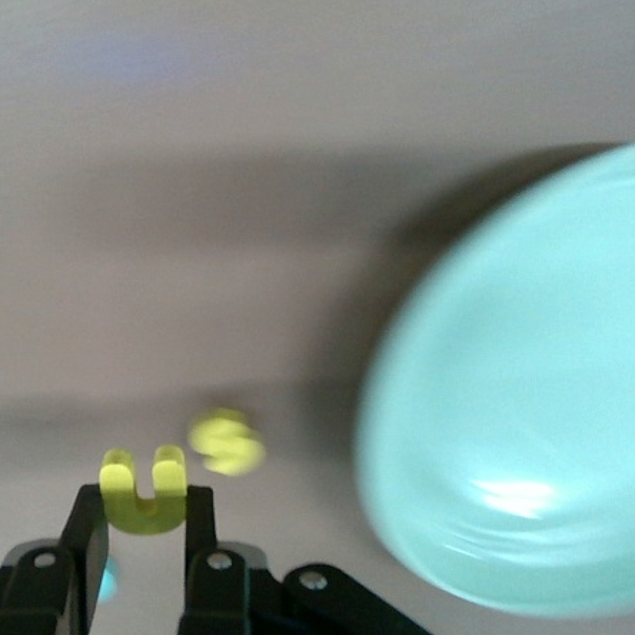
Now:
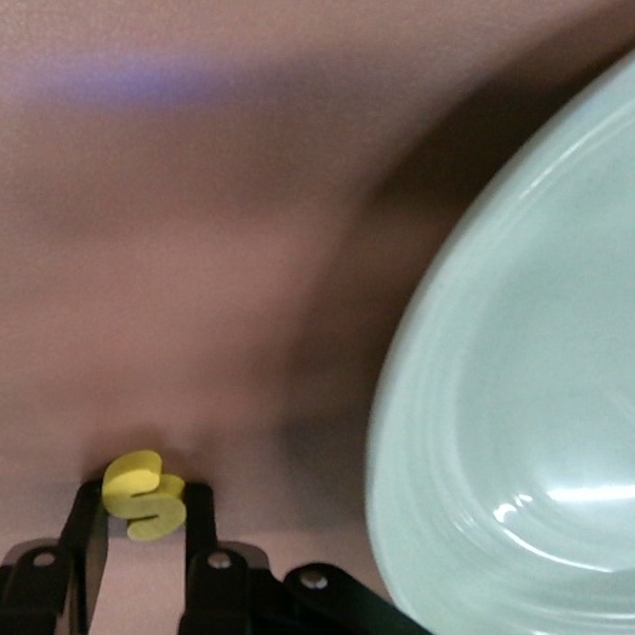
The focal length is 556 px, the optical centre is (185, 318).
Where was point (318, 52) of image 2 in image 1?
[366, 160]
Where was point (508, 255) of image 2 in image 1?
[464, 292]
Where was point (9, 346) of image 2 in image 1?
[138, 322]
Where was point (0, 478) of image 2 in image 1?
[109, 416]
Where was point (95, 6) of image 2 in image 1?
[240, 118]
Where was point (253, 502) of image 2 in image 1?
[282, 448]
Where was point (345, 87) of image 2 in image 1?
[379, 182]
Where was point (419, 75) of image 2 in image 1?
[422, 180]
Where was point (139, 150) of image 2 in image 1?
[250, 205]
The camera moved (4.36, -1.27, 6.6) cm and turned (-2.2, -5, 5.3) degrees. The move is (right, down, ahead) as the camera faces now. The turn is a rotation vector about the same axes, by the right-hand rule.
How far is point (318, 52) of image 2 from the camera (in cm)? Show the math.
Match in image 1: (366, 160)
Lens distortion: small
Without the rotation = (366, 160) rotated by (2.2, 5, -5.3) degrees = (407, 112)
Shift in x = 407 - 318 = 89 px
Pixels from centre = 407 - 185 = 222 px
Depth = (focal length × move right - pixels from centre × move ahead) / shift = (556 × 4.36 - 222 × 6.6) / 89 = (2424.16 - 1465.2) / 89 = 958.96 / 89 = 10.8 cm
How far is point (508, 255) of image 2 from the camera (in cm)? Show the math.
Match in image 1: (464, 292)
Lens distortion: small
Without the rotation = (464, 292) rotated by (2.2, 5, -5.3) degrees = (524, 239)
Shift in x = 524 - 508 = 16 px
Pixels from centre = 524 - 185 = 339 px
Depth = (focal length × move right - pixels from centre × move ahead) / shift = (556 × 4.36 - 339 × 6.6) / 16 = (2424.16 - 2237.4) / 16 = 186.76 / 16 = 11.7 cm
